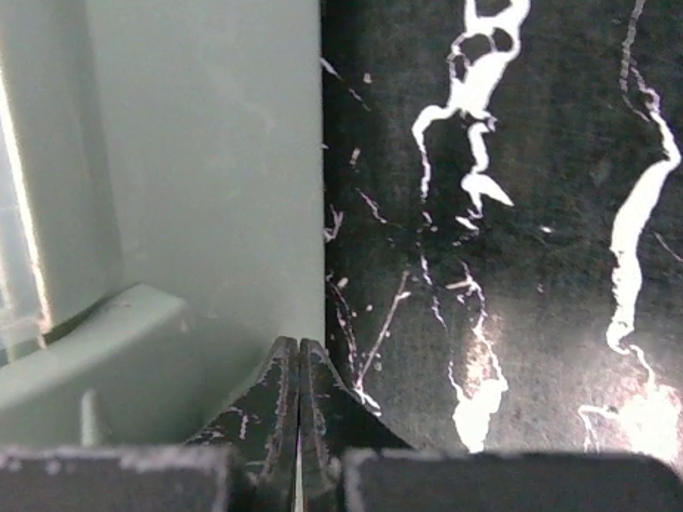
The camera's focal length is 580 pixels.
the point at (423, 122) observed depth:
0.158m
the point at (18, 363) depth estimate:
0.078m
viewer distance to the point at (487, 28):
0.143m
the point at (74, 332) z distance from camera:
0.086m
